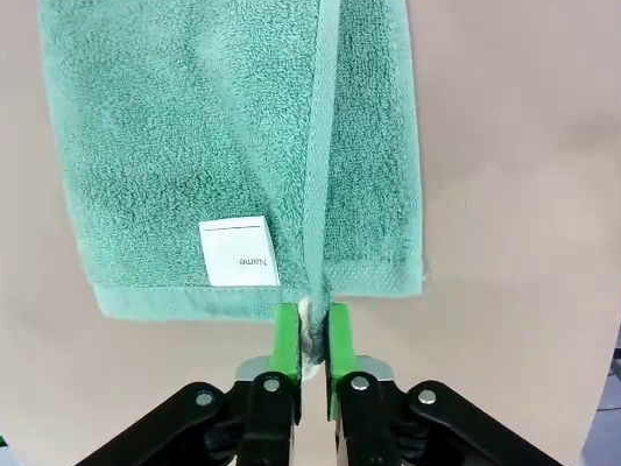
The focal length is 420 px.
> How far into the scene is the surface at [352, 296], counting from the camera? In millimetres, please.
205
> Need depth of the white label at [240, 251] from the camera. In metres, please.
0.202
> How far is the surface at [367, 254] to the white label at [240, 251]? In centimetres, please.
6.1
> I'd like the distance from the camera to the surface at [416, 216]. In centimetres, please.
18.3
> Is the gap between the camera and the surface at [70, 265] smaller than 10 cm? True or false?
False
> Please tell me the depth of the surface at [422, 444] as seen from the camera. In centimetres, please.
9.6
